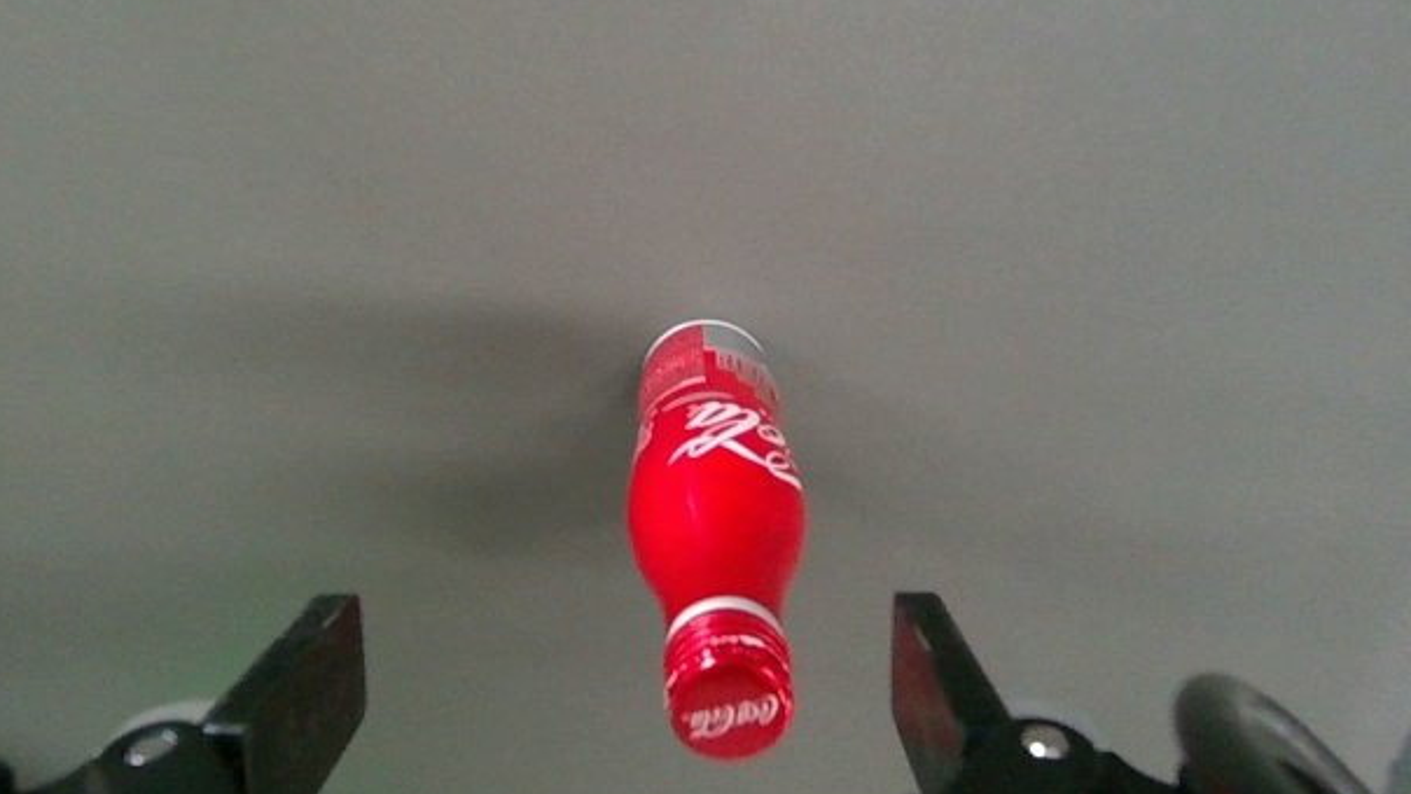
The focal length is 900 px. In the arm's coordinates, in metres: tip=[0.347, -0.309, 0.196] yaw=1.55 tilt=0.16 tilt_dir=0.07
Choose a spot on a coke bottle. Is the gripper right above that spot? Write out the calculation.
Coke bottle: pixel (718, 496)
Going straight down, the gripper lands at: (642, 289)
Gap right in the picture ≈ 0.020 m
Gap up in the picture ≈ -0.015 m
Picture right, in the arm's axes = (cos(yaw), sin(yaw)) = (cos(1.55), sin(1.55)) = (0.021, 1.000)
Picture up, in the arm's axes = (-sin(yaw), cos(yaw)) = (-1.000, 0.021)
Move = gap right × picture right + gap up × picture up = 0.020 × (0.021, 1.000) + (-0.015) × (-1.000, 0.021) = (0.015, 0.020) m
Target = tip + move = (0.347, -0.309) + (0.015, 0.020) = (0.362, -0.289) m
Length of the move = √(0.015² + 0.020²) = 0.025 m
Lined up (within 0.02 m)? 0.025 ≥ 0.02, so no
